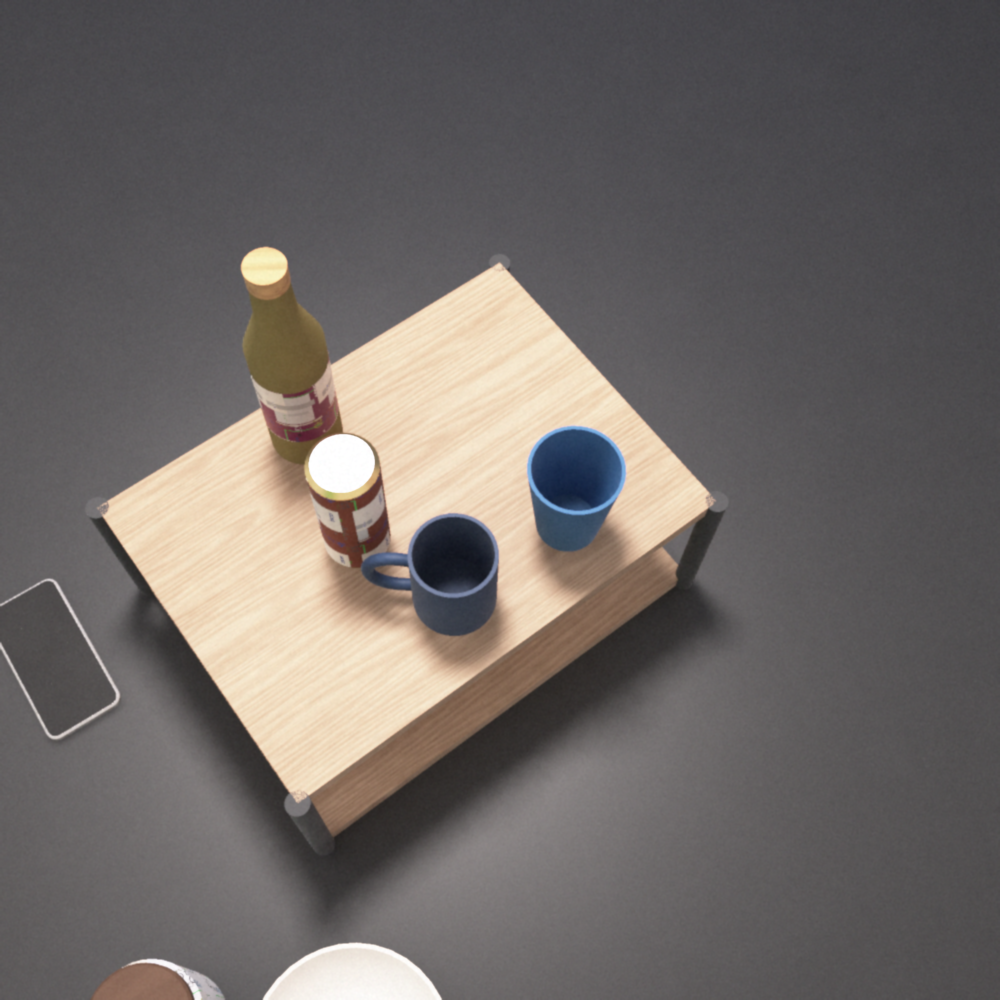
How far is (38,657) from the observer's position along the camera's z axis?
1.095m

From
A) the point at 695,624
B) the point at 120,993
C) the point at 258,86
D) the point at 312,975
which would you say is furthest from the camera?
the point at 258,86

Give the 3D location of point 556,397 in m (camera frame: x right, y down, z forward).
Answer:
(0.048, -0.087, 1.029)

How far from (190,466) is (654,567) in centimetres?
43.3

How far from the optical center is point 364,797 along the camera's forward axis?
104.0 centimetres

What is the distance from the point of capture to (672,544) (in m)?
1.165

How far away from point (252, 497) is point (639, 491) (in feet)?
1.034

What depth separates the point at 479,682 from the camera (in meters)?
1.086

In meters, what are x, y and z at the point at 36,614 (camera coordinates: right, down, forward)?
(-0.425, 0.105, 1.113)

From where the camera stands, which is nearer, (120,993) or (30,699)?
(120,993)

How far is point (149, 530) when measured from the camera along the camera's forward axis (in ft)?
3.178

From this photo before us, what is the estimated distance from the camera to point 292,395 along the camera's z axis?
895mm

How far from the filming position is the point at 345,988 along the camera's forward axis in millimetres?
983

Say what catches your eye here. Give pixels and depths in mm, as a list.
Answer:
- mug (445,567): 956 mm
- cup (573,484): 972 mm

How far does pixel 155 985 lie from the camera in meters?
0.870

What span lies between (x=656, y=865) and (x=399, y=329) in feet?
1.679

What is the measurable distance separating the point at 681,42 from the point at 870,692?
2.639ft

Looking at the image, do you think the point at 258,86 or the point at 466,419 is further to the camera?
the point at 258,86
